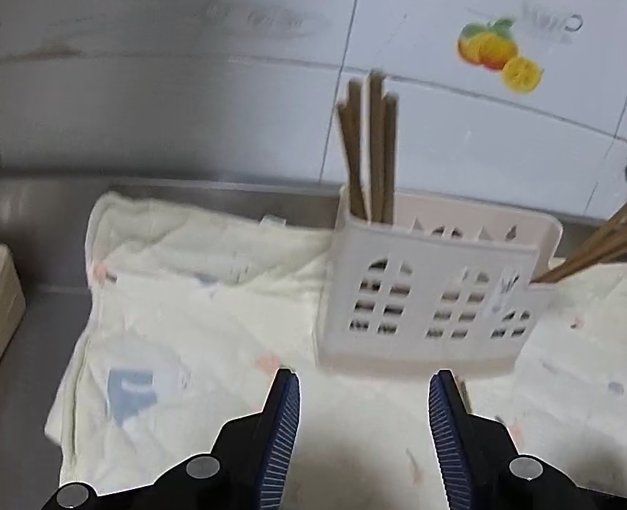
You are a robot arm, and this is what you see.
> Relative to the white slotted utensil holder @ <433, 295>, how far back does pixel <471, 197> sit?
approx. 12.6 centimetres
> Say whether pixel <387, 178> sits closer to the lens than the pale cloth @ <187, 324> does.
yes
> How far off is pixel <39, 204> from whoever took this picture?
approx. 35.9 centimetres
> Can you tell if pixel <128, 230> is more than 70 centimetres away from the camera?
no
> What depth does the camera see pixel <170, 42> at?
approx. 33.2 centimetres
